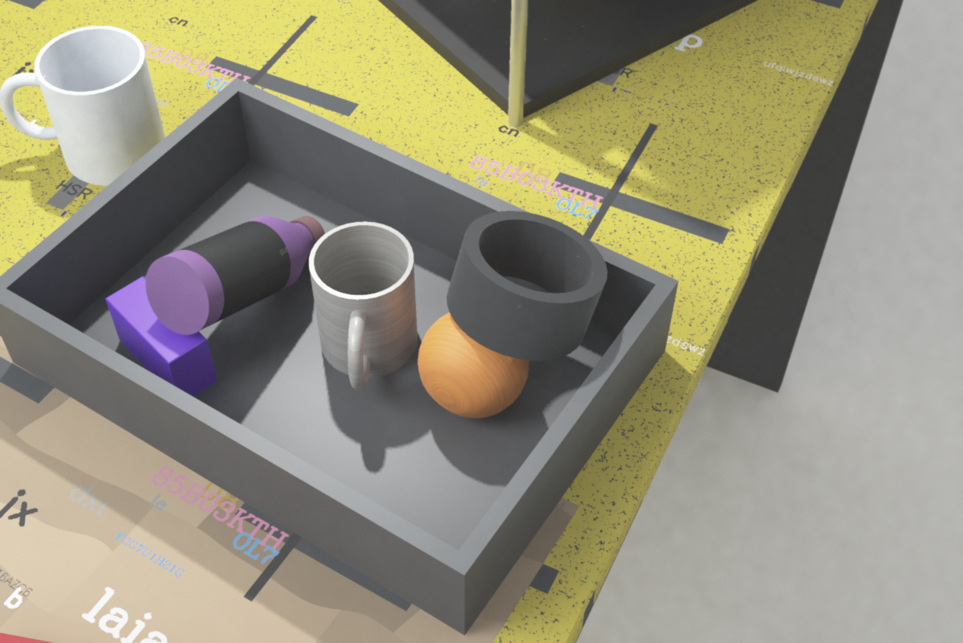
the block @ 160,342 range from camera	838mm
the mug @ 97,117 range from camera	949mm
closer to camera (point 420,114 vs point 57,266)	Point 57,266
